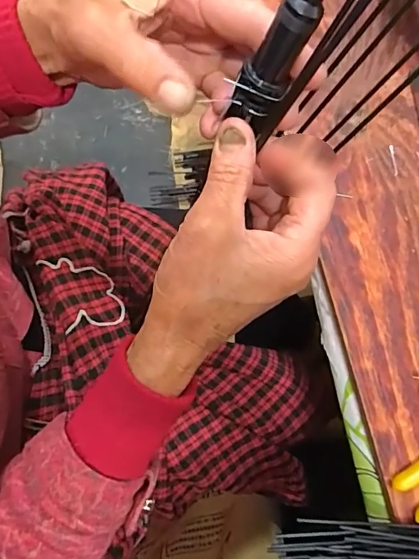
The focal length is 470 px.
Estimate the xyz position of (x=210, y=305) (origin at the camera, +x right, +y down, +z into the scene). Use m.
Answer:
(0.000, 0.013, 0.227)

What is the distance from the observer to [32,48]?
28.3cm

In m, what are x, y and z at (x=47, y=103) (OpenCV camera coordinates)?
(-0.105, -0.114, 0.308)

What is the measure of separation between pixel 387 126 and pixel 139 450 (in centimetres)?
32.7

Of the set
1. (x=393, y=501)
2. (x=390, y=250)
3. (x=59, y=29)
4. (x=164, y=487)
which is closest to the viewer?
(x=59, y=29)

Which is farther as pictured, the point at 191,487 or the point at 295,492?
the point at 295,492

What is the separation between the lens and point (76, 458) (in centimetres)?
25.4

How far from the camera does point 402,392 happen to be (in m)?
0.353

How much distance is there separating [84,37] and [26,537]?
263 millimetres

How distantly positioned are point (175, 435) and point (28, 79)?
1.191 feet

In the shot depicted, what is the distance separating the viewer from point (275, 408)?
560 mm

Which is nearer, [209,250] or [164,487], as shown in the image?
[209,250]

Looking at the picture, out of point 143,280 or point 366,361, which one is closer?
point 366,361

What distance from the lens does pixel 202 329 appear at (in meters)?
0.233

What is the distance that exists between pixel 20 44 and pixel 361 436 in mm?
360

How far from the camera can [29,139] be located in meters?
1.239

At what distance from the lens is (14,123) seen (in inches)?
13.60

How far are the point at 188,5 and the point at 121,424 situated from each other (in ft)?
0.697

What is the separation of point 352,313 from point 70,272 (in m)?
0.267

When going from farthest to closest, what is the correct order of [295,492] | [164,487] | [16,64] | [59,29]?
1. [295,492]
2. [164,487]
3. [16,64]
4. [59,29]

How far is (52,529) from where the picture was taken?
0.829ft

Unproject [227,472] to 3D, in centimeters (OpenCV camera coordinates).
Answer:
(2.0, 21.7, 52.2)

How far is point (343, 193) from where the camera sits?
0.388 m
